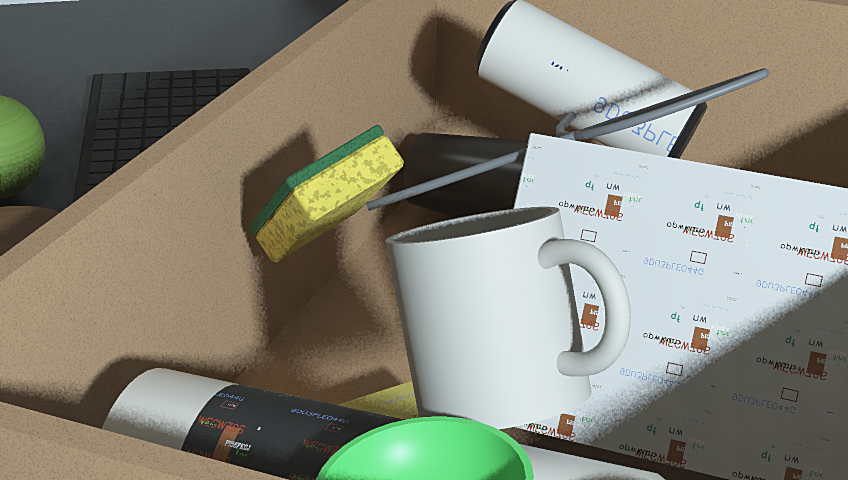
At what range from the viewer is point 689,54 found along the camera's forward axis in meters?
1.004

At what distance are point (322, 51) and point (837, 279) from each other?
33.6 cm

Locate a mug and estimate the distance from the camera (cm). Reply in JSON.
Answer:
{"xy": [501, 316], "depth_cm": 60.0}

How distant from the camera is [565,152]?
0.781m

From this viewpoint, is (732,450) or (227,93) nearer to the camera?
(732,450)

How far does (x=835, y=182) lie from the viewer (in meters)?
1.005

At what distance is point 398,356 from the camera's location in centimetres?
89.2

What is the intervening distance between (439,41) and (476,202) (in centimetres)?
14.3

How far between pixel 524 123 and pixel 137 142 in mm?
290

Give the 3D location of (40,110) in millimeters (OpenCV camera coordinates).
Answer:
(-311, -105, 1211)

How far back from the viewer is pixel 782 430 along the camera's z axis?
731 millimetres

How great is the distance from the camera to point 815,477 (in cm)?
72.3

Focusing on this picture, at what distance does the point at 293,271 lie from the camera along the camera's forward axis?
91.5 cm

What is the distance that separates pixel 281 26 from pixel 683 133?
610mm

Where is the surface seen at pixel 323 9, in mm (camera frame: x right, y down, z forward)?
(-96, -220, 1428)

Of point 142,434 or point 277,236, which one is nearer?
point 142,434

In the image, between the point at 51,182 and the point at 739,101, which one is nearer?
the point at 739,101

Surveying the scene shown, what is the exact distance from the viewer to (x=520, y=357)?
1.977ft
